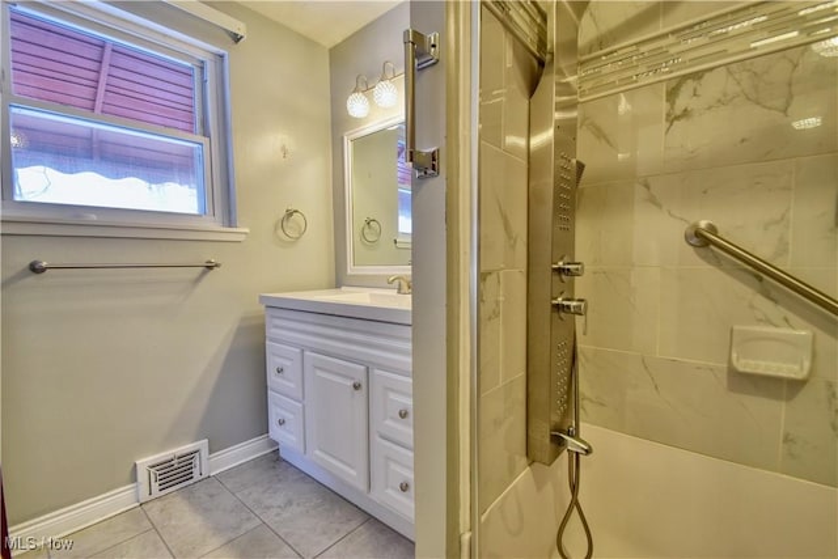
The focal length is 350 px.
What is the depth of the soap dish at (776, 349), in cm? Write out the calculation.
Opposite edges: (730, 347), (812, 356)
Actual size: about 21.6 cm
Size in pixels = sqrt((812 - 730)^2 + (356 - 347)^2) = 82 px
Distance = focal length * actual size / size in pixels = 350 * 21.6 / 82 = 92.2 cm
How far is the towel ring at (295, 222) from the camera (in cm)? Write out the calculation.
Opposite edges: (293, 208), (293, 241)
Actual size: about 19.2 cm
Size in pixels = 241 - 208 = 33 px
Distance = focal length * actual size / size in pixels = 350 * 19.2 / 33 = 203.6 cm
